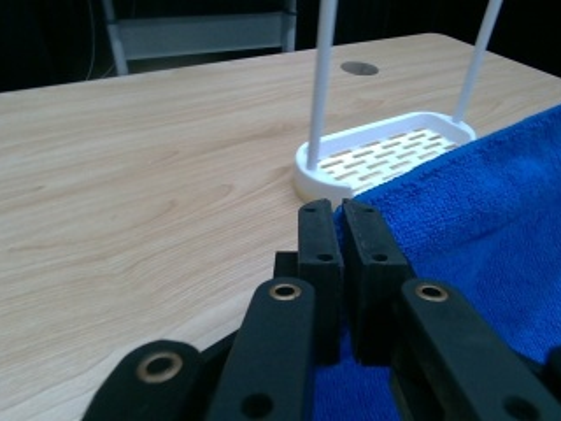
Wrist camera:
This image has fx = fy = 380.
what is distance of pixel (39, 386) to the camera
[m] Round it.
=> 0.17 m
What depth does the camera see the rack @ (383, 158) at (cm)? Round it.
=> 30 cm
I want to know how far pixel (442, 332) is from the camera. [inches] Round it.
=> 2 in
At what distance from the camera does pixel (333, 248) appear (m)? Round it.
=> 0.08 m
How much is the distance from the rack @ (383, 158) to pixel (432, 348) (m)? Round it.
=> 0.26 m
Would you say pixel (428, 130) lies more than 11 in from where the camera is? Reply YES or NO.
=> YES
